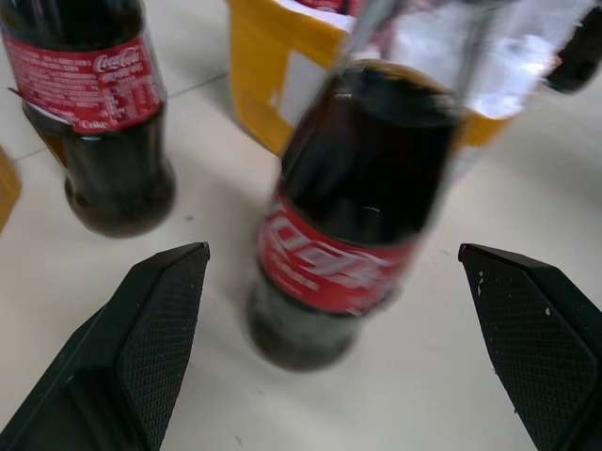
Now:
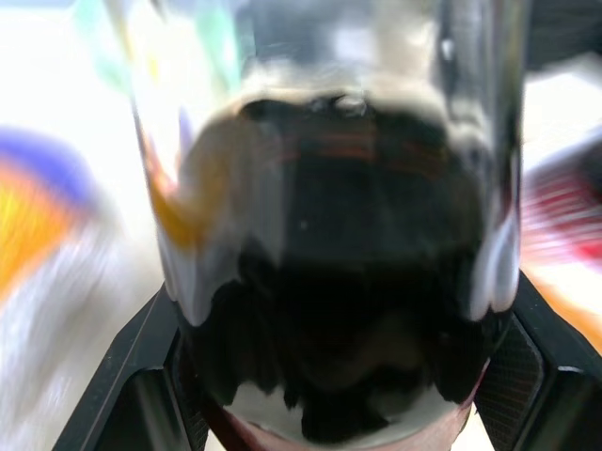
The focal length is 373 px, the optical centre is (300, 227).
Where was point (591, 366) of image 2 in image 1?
on the gripper
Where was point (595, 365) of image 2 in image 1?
on the gripper
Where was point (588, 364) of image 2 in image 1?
on the gripper
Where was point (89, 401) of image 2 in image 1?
on the gripper
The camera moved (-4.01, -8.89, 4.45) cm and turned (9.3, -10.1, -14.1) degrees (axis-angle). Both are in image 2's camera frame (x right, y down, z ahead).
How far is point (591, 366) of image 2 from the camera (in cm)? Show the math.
In image 1: it moves with the camera, so can't triangulate
Estimated depth ≈ 5.5 cm
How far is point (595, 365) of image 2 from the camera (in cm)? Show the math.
In image 1: it moves with the camera, so can't triangulate
Estimated depth ≈ 5.5 cm
